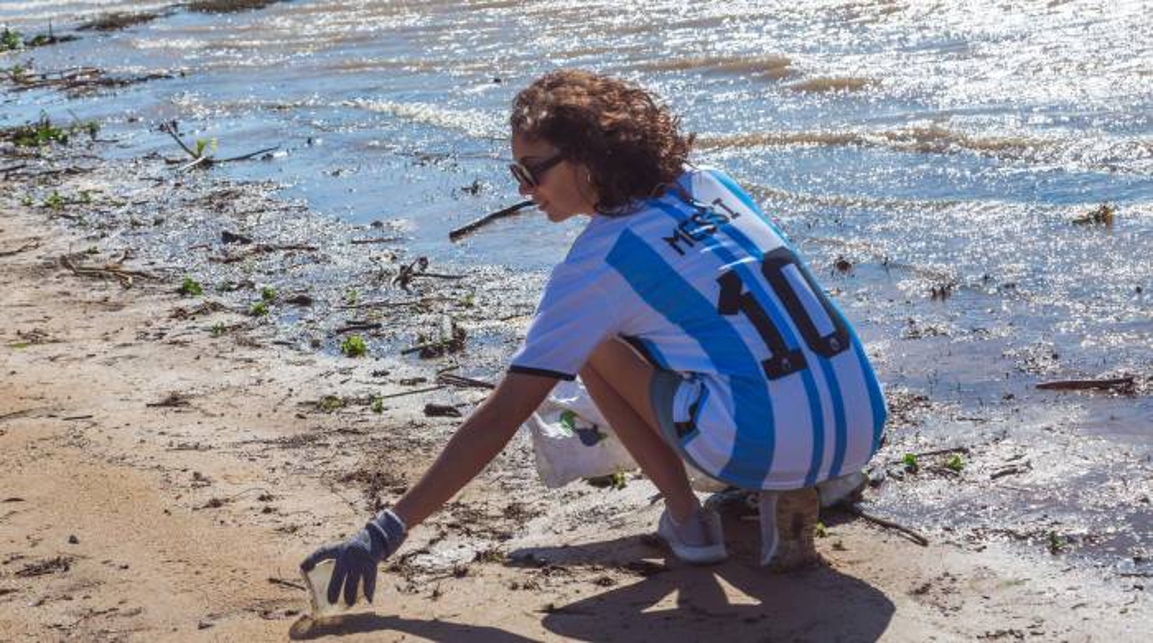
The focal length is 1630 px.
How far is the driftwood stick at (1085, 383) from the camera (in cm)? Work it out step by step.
Opposite edges: (1036, 388), (1135, 381)
Real size: about 34.0 cm
Size in pixels = sqrt((1135 - 1036)^2 + (388 - 381)^2) = 99 px
Distance from the camera = focal length * real size / size in pixels = 1630 * 34.0 / 99 = 559.8 cm
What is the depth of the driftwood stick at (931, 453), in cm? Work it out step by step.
Opposite edges: (891, 462), (969, 452)
Real size: about 24.6 cm
Size in pixels = sqrt((969 - 891)^2 + (462 - 452)^2) = 79 px
Distance from the camera = focal length * real size / size in pixels = 1630 * 24.6 / 79 = 507.6 cm
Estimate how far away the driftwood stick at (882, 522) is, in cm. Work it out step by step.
Opposite edges: (845, 504), (929, 545)
Real size: about 26.1 cm
Size in pixels = sqrt((929 - 845)^2 + (545 - 504)^2) = 93 px
Distance from the camera = focal length * real size / size in pixels = 1630 * 26.1 / 93 = 457.5 cm
